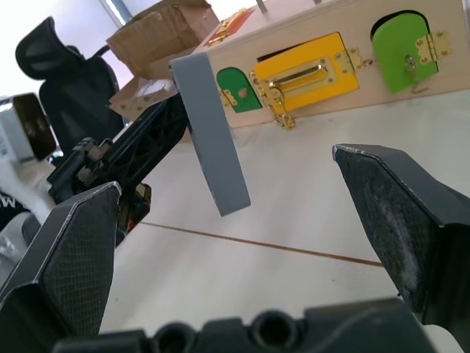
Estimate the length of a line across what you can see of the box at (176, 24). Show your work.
Actual size ≈ 20.7 cm
Endpoints: (128, 66), (205, 1)
Size in the image = √((205 - 128)² + (66 - 1)²) = 101 px
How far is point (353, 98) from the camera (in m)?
0.375
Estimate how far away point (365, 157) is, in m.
0.083
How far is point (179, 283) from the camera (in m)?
0.312
